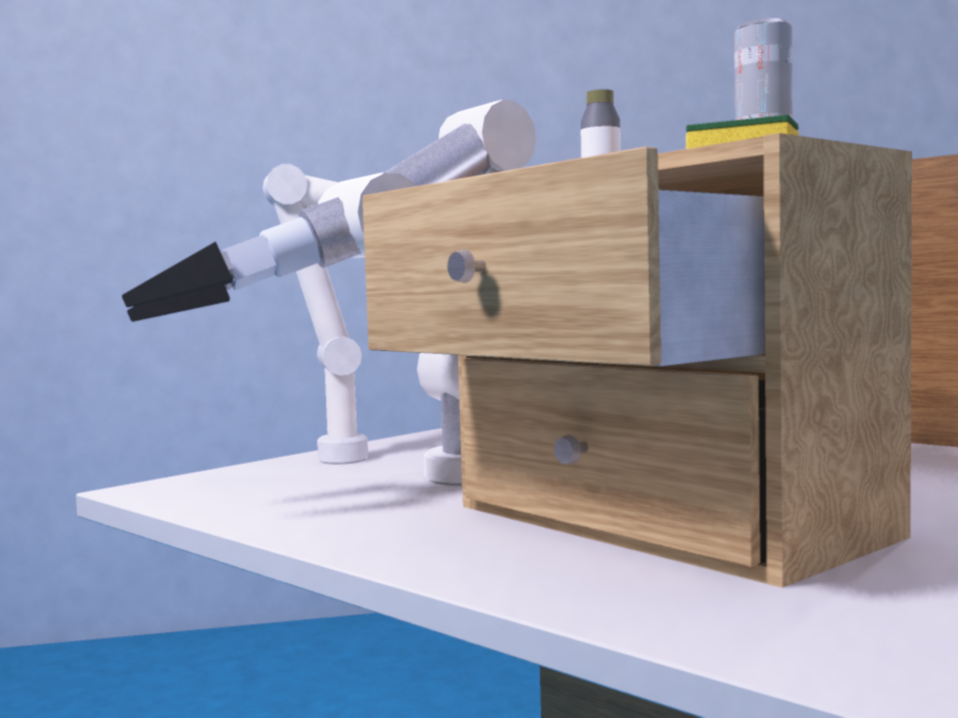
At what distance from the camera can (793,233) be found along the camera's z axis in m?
0.74

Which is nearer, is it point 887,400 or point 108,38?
point 887,400

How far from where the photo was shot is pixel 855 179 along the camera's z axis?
79.2cm

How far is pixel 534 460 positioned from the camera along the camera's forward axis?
0.94 metres

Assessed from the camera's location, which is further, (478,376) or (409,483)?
(409,483)

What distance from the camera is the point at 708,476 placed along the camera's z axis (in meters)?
0.78

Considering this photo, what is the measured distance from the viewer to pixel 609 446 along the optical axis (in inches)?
33.94

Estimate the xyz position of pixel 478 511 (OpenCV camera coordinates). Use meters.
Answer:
(-0.001, 0.165, 1.034)

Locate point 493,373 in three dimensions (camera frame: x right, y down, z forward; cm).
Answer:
(1.5, 1.5, 98.0)

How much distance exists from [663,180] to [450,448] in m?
0.46

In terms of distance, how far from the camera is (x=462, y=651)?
3.10 m

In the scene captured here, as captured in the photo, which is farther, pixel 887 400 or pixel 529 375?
pixel 529 375

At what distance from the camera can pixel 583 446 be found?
0.88 metres

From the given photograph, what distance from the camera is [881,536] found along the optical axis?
84.3cm

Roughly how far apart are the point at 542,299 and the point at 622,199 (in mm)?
110

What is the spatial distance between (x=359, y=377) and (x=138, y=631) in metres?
1.18

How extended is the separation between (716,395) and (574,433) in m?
0.17
